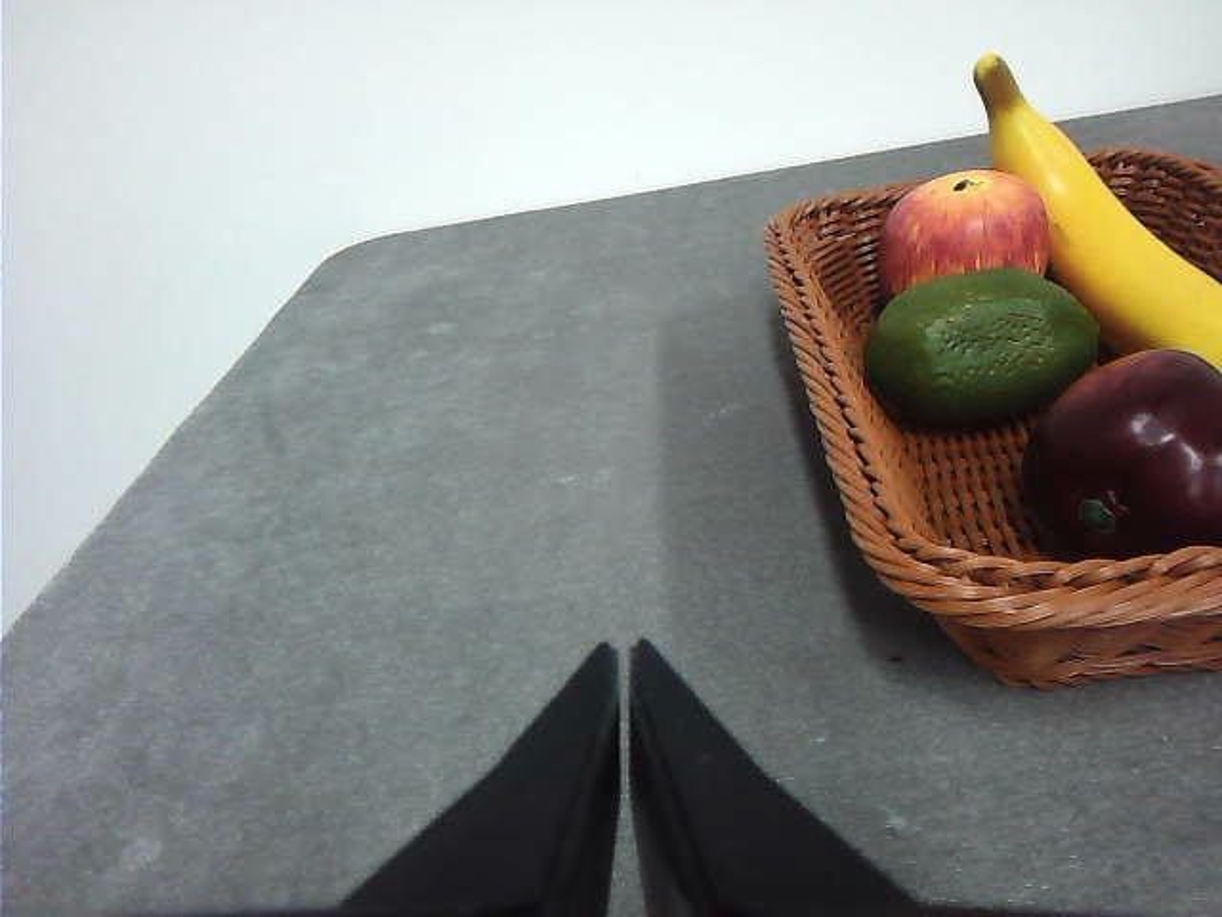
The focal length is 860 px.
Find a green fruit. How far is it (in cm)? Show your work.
Position in the image: (982, 344)
Edge pixels: (970, 274), (993, 419)
Size in the image = √((993 - 970)² + (419 - 274)²) = 147 px
True size ≈ 5.5 cm
Depth = focal length × true size / size in the image = 860 × 5.5 / 147 = 32.2 cm
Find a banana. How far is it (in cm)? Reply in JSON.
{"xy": [1148, 297], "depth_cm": 32.5}
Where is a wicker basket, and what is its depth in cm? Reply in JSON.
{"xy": [1165, 610], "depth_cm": 18.9}
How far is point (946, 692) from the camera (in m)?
0.250
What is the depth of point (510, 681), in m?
0.283
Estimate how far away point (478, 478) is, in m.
0.388
